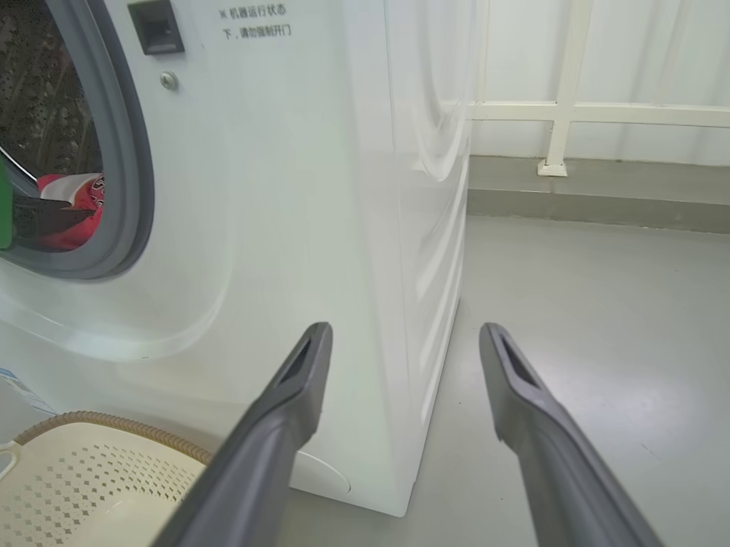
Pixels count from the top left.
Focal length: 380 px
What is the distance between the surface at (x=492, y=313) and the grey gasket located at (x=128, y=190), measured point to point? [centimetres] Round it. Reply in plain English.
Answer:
The distance separating the surface at (x=492, y=313) and the grey gasket located at (x=128, y=190) is roughly 61 cm.
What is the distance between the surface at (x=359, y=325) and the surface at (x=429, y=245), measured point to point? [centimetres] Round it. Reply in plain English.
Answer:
The distance separating the surface at (x=359, y=325) and the surface at (x=429, y=245) is roughly 14 cm.
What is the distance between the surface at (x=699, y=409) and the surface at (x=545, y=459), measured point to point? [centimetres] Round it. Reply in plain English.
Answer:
The distance separating the surface at (x=699, y=409) and the surface at (x=545, y=459) is roughly 63 cm.
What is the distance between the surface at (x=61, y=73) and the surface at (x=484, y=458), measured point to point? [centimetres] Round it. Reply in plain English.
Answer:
The distance separating the surface at (x=61, y=73) and the surface at (x=484, y=458) is roughly 80 cm.
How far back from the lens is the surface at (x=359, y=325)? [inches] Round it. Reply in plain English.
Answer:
From the lens, the surface at (x=359, y=325) is about 9 in away.
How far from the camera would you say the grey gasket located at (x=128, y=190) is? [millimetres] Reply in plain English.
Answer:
Relative to the camera, the grey gasket located at (x=128, y=190) sits at a depth of 247 mm.
